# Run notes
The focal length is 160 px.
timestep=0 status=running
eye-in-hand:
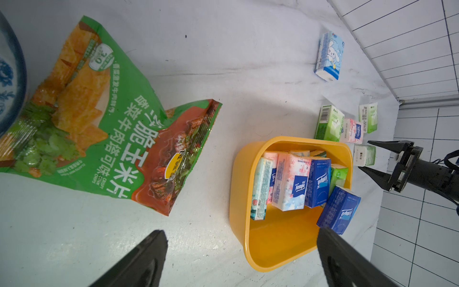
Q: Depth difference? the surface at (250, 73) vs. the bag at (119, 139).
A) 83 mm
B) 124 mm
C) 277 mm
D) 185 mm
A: B
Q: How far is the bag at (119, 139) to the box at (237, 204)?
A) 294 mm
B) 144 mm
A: B
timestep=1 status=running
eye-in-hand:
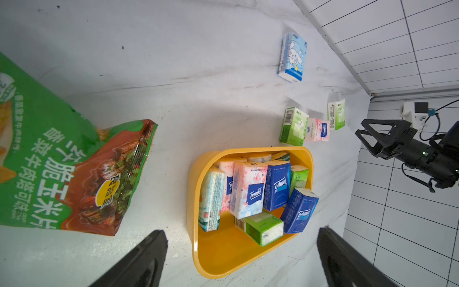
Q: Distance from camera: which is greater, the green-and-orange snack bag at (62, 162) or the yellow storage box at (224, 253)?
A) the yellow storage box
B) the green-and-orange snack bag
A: A
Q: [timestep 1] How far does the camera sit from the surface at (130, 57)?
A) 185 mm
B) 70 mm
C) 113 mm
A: A
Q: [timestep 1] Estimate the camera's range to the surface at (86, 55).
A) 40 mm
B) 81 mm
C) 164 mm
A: C
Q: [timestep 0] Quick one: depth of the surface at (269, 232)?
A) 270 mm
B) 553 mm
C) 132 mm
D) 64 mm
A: A
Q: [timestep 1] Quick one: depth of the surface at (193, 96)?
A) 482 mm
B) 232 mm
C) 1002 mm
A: B
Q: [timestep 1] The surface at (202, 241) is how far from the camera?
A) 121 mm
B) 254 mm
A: B
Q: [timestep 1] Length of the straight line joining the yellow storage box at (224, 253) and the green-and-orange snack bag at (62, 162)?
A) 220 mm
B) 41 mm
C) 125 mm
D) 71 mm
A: A
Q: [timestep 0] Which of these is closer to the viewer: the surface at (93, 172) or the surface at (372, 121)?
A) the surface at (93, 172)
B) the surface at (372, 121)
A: A
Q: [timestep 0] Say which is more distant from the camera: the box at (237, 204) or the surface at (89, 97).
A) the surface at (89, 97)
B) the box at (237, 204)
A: B
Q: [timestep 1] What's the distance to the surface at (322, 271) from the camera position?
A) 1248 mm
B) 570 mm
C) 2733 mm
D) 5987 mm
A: B
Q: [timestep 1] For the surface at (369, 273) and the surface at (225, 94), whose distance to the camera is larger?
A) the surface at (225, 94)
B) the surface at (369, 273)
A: A
